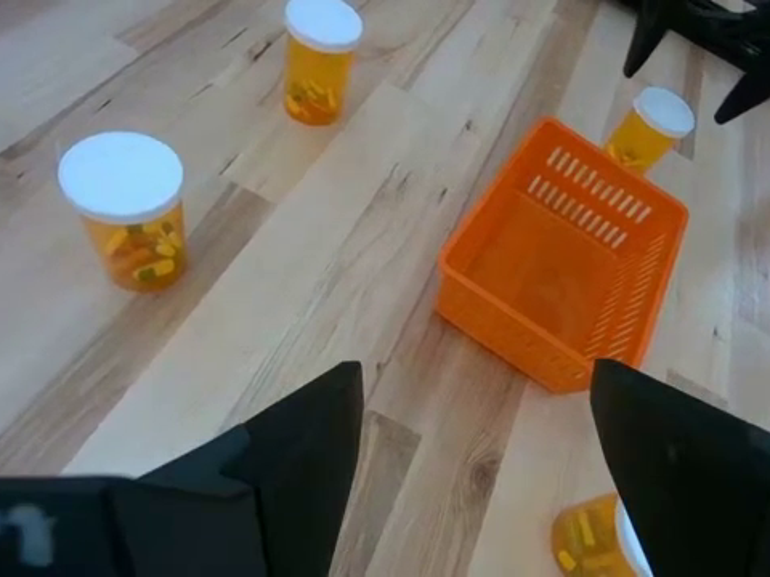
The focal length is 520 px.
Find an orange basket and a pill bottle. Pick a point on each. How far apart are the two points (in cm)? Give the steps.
Orange basket: pixel (557, 255), depth: about 35.4 cm
Pill bottle: pixel (119, 170), depth: about 21.0 cm
Difference in the image plane: about 21.3 cm
Depth difference = 35.4 - 21.0 = 14.4 cm
Distance = sqrt(difference in the image plane^2 + depth difference^2) = sqrt(21.3^2 + 14.4^2) = 25.7 cm
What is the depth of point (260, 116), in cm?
33.5
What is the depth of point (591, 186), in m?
0.35
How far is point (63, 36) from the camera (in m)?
0.32
